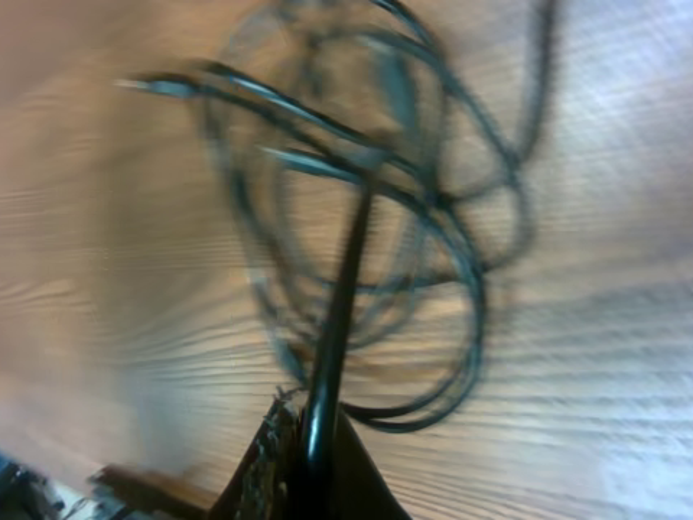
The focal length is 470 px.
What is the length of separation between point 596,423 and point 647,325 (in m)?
0.05

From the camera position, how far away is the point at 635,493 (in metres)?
0.19

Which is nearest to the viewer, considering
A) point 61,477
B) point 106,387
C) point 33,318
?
point 106,387

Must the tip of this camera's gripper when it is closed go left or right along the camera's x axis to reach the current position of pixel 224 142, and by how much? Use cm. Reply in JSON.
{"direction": "left", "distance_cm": 6.4}

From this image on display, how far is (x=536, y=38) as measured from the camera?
6.75 inches

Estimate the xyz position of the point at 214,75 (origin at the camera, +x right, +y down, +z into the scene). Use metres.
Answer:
(-0.074, -0.103, 0.257)

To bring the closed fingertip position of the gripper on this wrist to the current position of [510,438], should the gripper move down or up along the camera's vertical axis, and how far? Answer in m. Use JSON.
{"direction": "down", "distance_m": 0.047}

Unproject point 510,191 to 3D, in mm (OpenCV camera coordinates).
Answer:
(65, -27, 190)

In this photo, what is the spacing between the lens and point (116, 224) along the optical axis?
1.141 ft

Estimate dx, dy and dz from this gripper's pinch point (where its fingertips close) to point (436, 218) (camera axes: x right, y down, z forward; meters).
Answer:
(0.045, -0.052, 0.114)

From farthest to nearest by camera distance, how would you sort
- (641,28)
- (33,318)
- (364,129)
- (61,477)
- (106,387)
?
(61,477) → (33,318) → (106,387) → (364,129) → (641,28)

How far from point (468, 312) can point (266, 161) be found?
13.1cm

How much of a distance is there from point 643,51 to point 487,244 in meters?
0.08

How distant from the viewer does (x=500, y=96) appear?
183mm

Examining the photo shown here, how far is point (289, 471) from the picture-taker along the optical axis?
0.07 meters

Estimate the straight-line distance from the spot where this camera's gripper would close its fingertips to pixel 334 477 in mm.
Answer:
31

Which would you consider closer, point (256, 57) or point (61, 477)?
point (256, 57)

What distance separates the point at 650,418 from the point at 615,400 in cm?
1.2

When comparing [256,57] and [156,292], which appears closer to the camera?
[256,57]

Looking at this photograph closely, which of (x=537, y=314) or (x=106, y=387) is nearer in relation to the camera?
(x=537, y=314)

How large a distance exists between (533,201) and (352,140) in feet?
0.28

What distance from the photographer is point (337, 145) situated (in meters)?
0.23

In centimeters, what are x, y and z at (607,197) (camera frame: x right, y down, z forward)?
(9.3, -2.3, 17.3)

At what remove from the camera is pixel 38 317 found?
47.5 centimetres

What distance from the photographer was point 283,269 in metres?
0.27

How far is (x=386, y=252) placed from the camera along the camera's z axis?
22.7 centimetres

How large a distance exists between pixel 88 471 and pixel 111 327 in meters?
0.23
